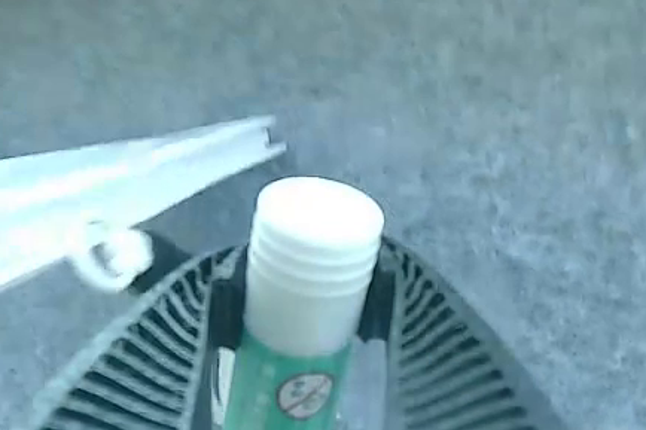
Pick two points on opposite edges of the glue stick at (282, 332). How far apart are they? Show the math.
Real span ≈ 1.9 cm
Endpoints: (244, 326), (348, 344)
Apparent span = √((348 - 244)² + (344 - 326)²) = 106 px
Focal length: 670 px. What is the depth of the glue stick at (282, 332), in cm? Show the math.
Depth = focal length × real span / apparent span = 670 × 1.9 / 106 = 12.0 cm
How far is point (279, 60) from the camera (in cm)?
38.4
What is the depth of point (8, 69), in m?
0.464
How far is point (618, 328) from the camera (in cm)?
26.2
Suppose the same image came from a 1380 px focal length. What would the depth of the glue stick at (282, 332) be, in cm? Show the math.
Depth = focal length × real span / apparent span = 1380 × 1.9 / 106 = 24.7 cm
